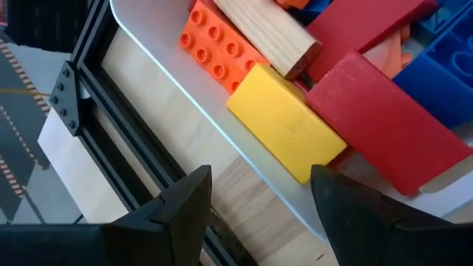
**Question:** From this camera angle, which side of the blue block near (x=436, y=78) should you search to find the orange block near (x=212, y=41): right or left?
**Answer:** left

**Question:** If a spotlight sweeping sideways lit the red block near (x=385, y=125) first and then the orange block near (x=212, y=41), which way was it moving, right or left?
**Answer:** left

**Question:** After mirroring the image left-to-right, which would appear higher, the red block near (x=385, y=125) or the blue block near (x=436, y=78)?
**Answer:** the blue block

**Question:** Which of the blue block near (x=436, y=78) or the orange block near (x=212, y=41) could the wrist camera touch with a longer straight move?
**Answer:** the orange block

